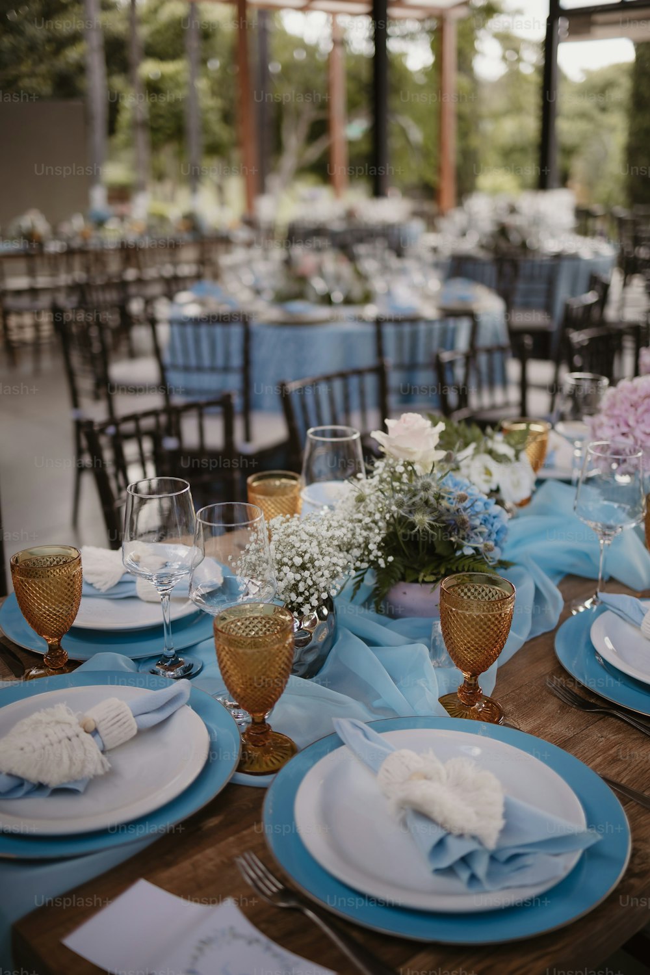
Q: In the actual world, the clear stemmed glass at pixel (231, 565) is how far from the silver vase at pixel (314, 639) in m?
A: 0.13 metres
Q: Is the blue dinner plate at pixel (459, 927) at a shallower depth than the clear stemmed glass at pixel (231, 565)? (yes/no)
A: yes
Q: Depth to the white dinner plate at pixel (388, 848), please. (Unit: m)
A: 1.12 metres
Q: Taking 3 metres as the threshold, is the silver vase at pixel (314, 639) beyond it from the camera? (yes/no)
A: no
Q: Between the spot at (575, 657) and the white dinner plate at pixel (388, 848), what's the distance in m?
A: 0.43 metres
Q: I'm trying to figure out if the spot at (575, 657) or the amber glass goblet at pixel (257, 676) is closer to the camera. Which?
A: the amber glass goblet at pixel (257, 676)
Q: How long would a straight line from the light blue cloth napkin at pixel (470, 854) to the blue dinner plate at pixel (459, 927) be in m?
A: 0.06 metres
